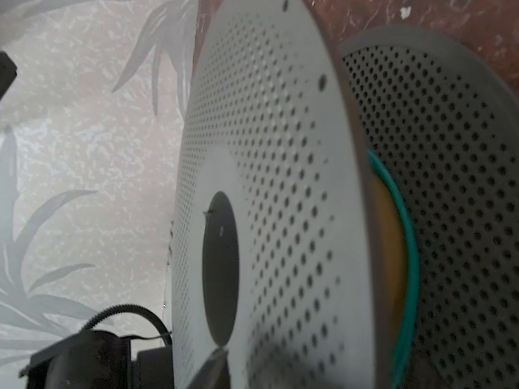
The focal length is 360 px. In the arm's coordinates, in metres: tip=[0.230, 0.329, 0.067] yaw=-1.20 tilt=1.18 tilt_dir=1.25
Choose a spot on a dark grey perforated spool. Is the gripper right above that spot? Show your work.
Dark grey perforated spool: pixel (274, 172)
Spot straight below the gripper: (440, 336)
Gap right in the image ≈ 0.006 m (as if seen from straight overhead; perspective puts the point's pixel left of the landing spot)
Gap up in the image ≈ 0.047 m
Image right, in the arm's axes = (cos(yaw), sin(yaw)) = (cos(-1.20), sin(-1.20)) = (0.362, -0.932)
Image up, in the arm's axes = (-sin(yaw), cos(yaw)) = (0.932, 0.362)
Move = gap right · image right + gap up · image up = 0.006 · (0.362, -0.932) + 0.047 · (0.932, 0.362) = (0.046, 0.011) m
New position = tip + move = (0.230, 0.329) + (0.046, 0.011) = (0.276, 0.340) m
Length of the move = √(0.046² + 0.011²) = 0.047 m
Lined up (within 0.02 m)? 0.047 ≥ 0.02, so no
